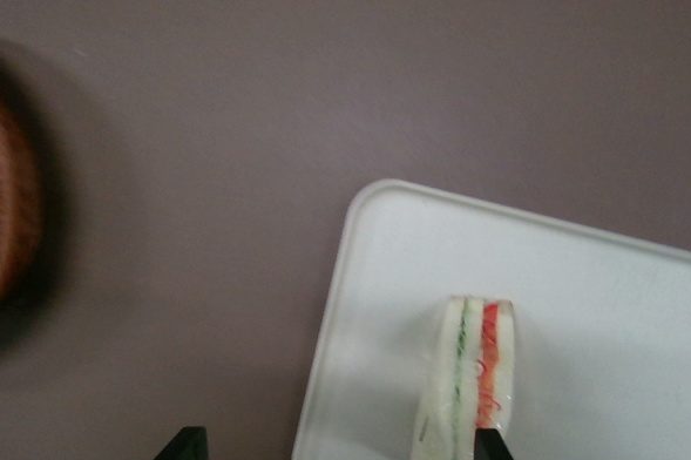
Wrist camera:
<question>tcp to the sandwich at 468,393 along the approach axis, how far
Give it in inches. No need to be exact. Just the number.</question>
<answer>5</answer>
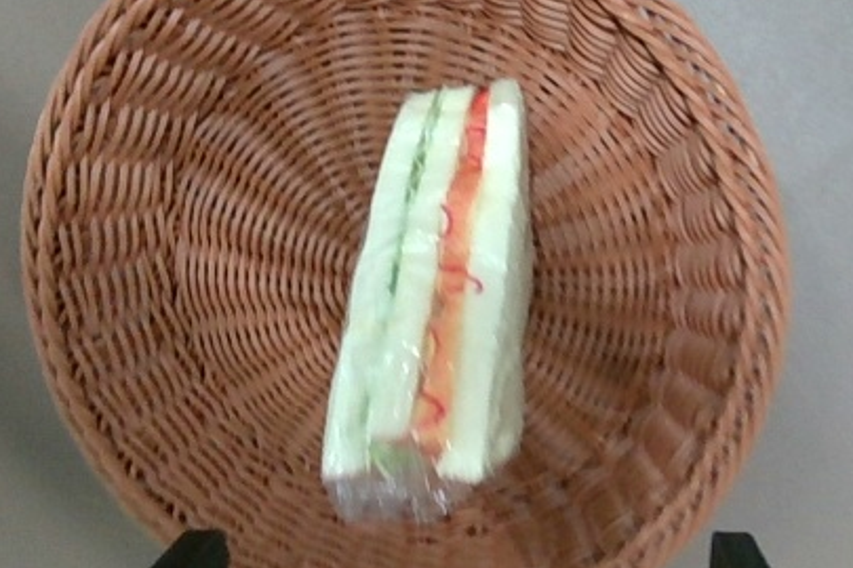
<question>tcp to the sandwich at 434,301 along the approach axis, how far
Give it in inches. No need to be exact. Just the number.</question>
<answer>4</answer>
